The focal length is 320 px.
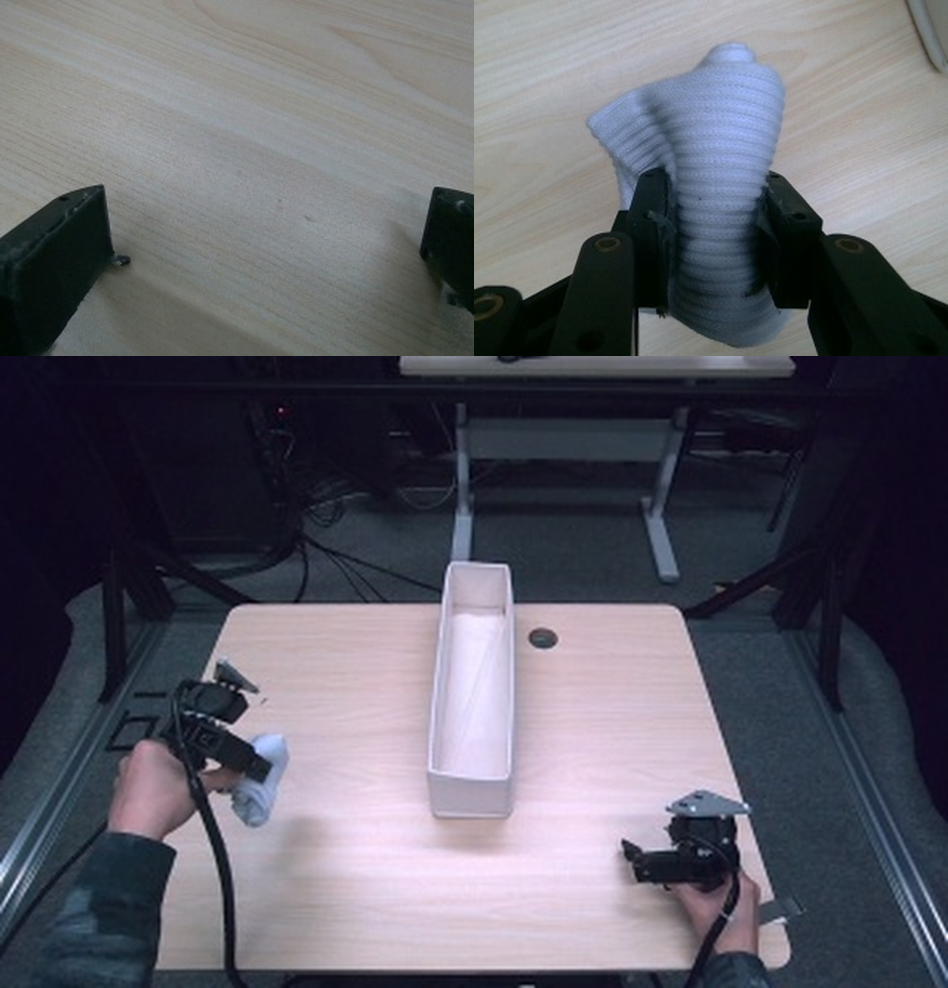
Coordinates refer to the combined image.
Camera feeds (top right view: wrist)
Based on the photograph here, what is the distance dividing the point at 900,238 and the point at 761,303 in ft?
0.639

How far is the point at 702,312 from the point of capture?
3.73 inches

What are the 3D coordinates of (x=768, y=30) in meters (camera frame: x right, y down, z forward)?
(0.039, -0.103, 0.229)

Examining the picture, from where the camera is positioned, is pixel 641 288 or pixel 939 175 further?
pixel 939 175

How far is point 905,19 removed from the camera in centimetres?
24.3

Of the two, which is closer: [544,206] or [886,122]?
[544,206]

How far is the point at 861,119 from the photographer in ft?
0.789

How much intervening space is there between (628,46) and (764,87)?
0.502 feet

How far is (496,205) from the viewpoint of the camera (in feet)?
0.680

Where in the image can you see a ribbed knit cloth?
(715,165)

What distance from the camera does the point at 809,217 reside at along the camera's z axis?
80 mm

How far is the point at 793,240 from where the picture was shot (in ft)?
0.256

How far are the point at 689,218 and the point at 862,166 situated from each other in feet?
0.617

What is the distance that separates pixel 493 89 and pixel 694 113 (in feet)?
0.605

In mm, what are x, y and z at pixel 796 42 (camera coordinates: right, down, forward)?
(59, -96, 232)

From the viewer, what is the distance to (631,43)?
0.217m

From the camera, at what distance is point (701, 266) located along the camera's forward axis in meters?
0.093

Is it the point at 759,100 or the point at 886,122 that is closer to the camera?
the point at 759,100
